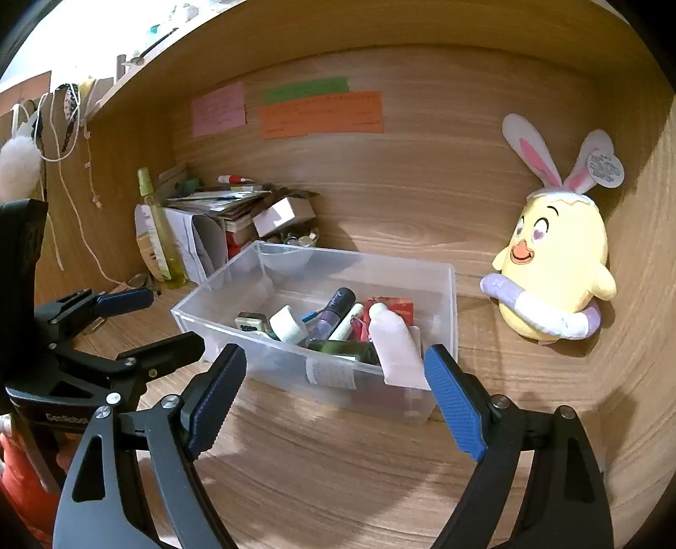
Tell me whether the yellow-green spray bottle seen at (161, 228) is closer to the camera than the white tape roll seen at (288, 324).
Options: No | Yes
No
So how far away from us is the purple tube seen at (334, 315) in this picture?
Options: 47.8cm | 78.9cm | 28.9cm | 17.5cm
28.9cm
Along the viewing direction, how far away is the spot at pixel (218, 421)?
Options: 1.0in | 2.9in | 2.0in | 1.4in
2.9in
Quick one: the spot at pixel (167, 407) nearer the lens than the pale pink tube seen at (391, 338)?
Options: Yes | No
Yes
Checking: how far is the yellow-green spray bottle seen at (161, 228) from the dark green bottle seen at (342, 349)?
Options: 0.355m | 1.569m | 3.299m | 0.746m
0.355m
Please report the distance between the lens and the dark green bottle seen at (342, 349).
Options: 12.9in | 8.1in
8.1in
